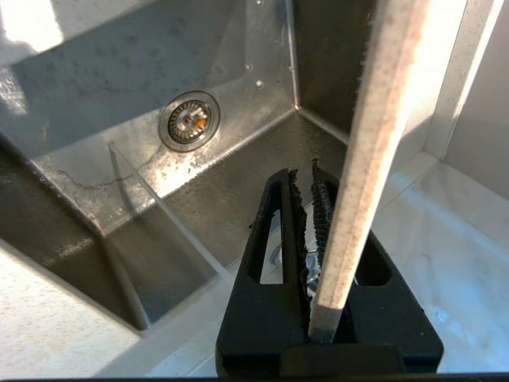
Q: Width of the drain strainer please.
A: 11.7 cm
